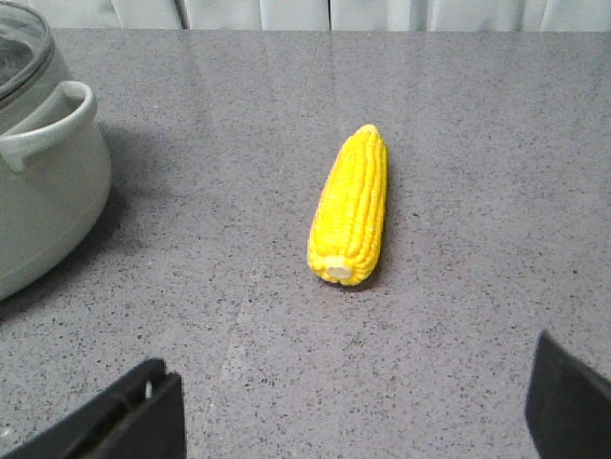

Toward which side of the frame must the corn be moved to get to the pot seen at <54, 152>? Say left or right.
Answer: Left
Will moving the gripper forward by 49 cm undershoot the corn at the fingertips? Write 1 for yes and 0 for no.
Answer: 0
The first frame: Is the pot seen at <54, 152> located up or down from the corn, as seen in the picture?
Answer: Up
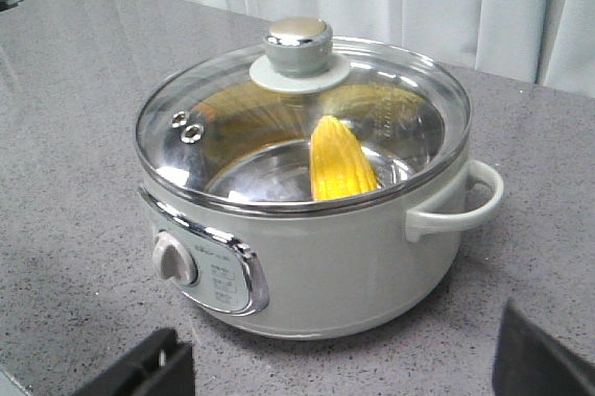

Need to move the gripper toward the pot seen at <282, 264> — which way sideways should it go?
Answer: Left
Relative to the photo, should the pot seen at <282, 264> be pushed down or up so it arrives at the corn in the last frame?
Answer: Up
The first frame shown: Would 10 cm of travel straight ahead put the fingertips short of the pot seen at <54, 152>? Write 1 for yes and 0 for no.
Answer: 1
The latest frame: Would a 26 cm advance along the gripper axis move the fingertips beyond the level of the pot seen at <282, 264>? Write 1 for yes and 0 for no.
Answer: 1
